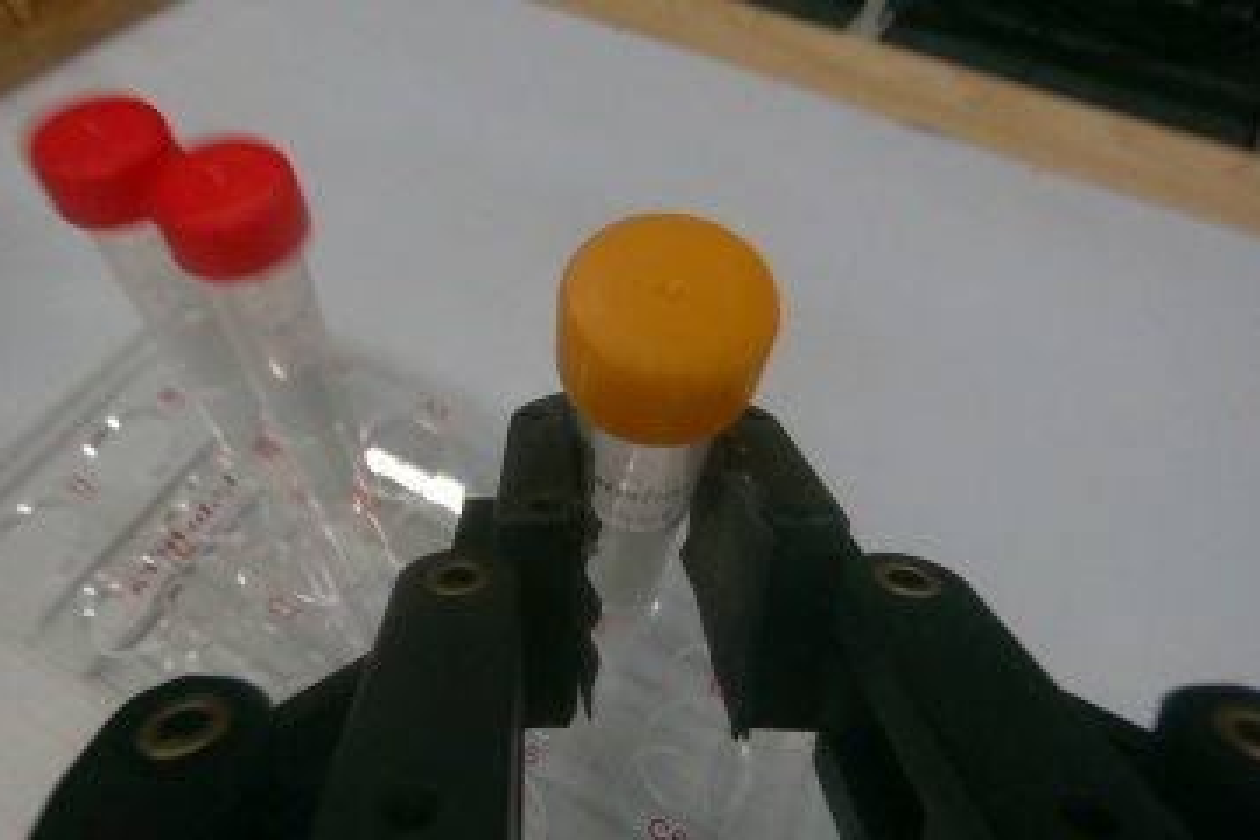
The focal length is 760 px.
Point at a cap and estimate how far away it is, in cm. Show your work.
Location: (232, 215)
Edge pixels: (168, 240), (297, 176)
Size in the image = sqrt((297 - 168)**2 + (240 - 176)**2) = 144 px
Real size ~ 2.0 cm
Depth = focal length * real size / size in the image = 760 * 2.0 / 144 = 10.6 cm
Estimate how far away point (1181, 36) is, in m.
1.542
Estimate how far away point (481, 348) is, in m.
0.256
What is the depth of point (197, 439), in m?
0.151
